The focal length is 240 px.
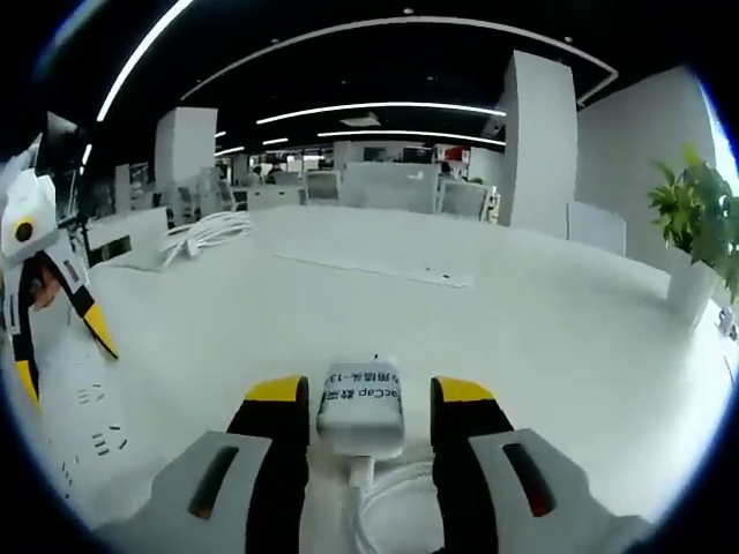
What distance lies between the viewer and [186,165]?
10.561ft

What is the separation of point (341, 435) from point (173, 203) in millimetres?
4850

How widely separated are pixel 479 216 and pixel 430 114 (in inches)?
132.08

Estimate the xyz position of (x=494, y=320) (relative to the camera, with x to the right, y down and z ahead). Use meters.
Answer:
(0.121, 0.044, 0.212)

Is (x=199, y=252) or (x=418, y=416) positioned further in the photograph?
(x=199, y=252)

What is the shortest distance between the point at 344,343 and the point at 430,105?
4.868m

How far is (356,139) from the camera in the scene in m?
4.432

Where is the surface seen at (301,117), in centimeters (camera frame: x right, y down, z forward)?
(-137.7, -321.4, 408.0)

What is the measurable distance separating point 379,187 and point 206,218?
2.745ft

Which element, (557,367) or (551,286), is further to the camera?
(551,286)

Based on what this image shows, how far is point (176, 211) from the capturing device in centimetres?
321.4

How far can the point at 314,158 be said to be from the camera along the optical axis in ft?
14.693

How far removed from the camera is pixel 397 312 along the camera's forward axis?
22.5 cm

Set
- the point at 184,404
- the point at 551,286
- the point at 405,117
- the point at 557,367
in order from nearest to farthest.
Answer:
the point at 184,404 → the point at 557,367 → the point at 551,286 → the point at 405,117

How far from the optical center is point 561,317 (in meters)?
0.209

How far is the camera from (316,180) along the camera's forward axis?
2337mm

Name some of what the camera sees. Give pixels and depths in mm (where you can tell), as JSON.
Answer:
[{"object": "potted plant", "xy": [698, 219]}, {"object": "white charger", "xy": [360, 420], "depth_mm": 78}]

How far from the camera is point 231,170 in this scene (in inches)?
175.16
